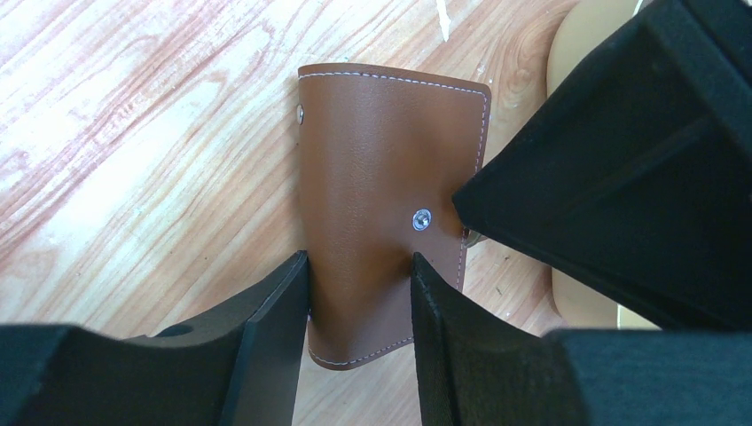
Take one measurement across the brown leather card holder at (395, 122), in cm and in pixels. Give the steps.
True size ≈ 10.4 cm
Opposite edges: (394, 68), (394, 349)
Apparent size = 349 - 68 = 281 px
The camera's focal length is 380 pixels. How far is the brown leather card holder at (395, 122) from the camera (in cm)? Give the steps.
Distance = focal length · true size / apparent size = 380 · 10.4 / 281 = 14.1 cm
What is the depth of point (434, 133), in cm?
13.7
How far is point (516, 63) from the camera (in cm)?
18.2
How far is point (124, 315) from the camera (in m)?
0.129
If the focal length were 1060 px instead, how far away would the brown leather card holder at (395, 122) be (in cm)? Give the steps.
Distance = focal length · true size / apparent size = 1060 · 10.4 / 281 = 39.2 cm
